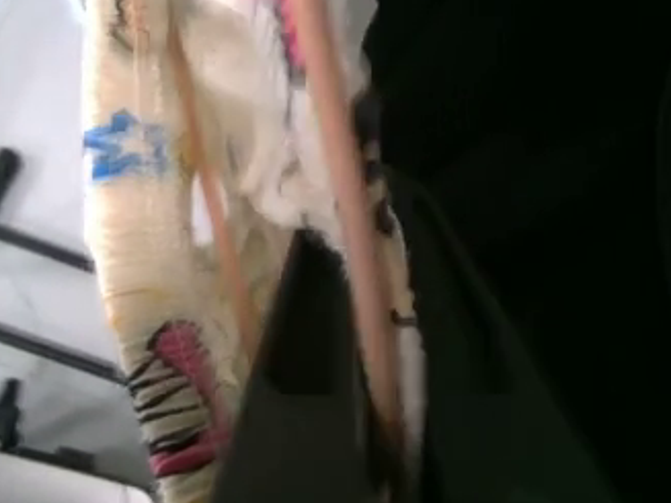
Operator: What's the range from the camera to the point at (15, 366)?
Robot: Roughly 100.5 cm.
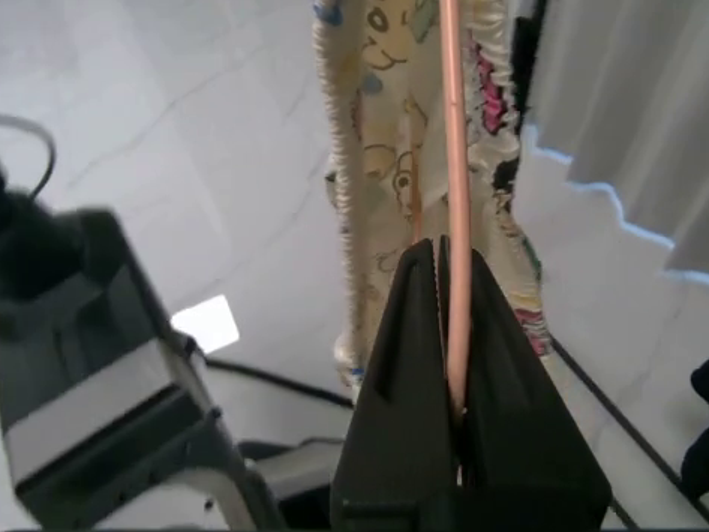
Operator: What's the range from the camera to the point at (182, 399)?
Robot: Roughly 42.6 cm.
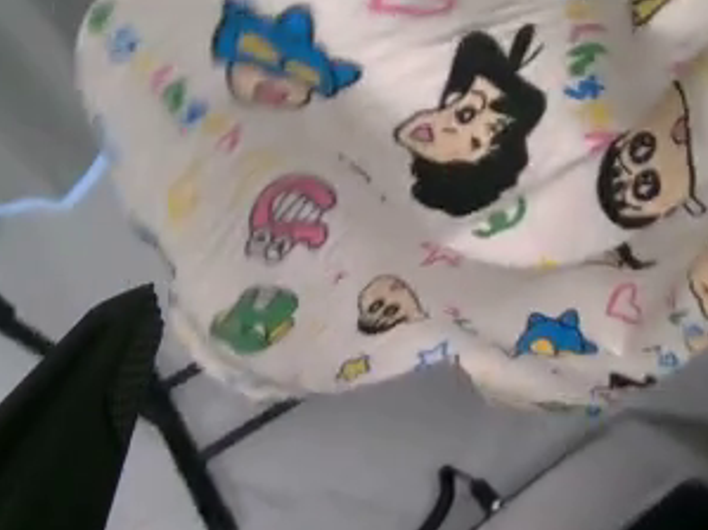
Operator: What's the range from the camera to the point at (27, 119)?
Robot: Roughly 136.1 cm.
